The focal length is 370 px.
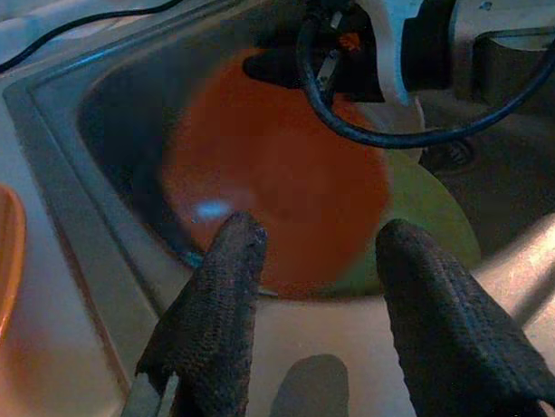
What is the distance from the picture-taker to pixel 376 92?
7.25 inches

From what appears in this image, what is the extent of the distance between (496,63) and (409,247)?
0.393 feet

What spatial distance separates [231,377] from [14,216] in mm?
156

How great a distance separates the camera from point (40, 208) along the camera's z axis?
0.628 feet

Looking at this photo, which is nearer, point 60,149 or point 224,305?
point 224,305

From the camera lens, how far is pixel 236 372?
6.3 centimetres

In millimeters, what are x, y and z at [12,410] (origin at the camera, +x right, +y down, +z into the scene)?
(-90, 68, 125)

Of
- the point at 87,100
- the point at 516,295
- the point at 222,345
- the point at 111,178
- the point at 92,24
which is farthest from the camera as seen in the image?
the point at 92,24

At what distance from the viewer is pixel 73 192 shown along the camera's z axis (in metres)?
0.194

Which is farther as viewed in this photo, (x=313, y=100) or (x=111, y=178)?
(x=111, y=178)

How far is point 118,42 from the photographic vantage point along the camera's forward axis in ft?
1.163

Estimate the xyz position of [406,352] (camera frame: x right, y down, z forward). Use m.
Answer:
(0.027, 0.030, 0.075)

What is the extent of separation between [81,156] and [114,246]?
0.092 m

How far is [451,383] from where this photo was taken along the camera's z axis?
0.194 ft

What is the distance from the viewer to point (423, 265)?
7.4 centimetres

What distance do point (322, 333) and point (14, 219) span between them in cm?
14.6

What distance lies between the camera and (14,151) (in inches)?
9.40

